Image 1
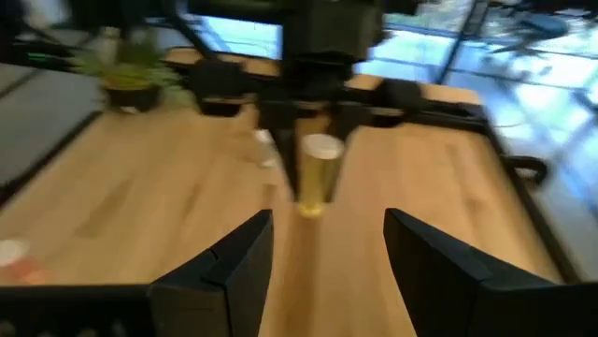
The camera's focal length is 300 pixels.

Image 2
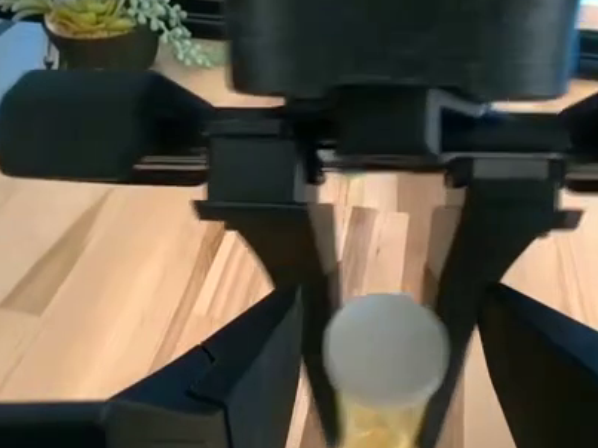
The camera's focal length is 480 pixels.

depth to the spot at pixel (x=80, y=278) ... 0.3 metres
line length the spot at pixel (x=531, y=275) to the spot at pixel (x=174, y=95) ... 0.3 metres
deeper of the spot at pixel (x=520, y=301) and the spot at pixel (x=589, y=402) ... The spot at pixel (x=520, y=301)
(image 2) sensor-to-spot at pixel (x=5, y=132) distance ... 0.1 metres
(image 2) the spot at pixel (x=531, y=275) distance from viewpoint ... 0.3 metres
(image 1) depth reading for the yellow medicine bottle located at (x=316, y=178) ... 0.2 metres
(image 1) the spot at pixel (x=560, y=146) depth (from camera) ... 2.1 metres
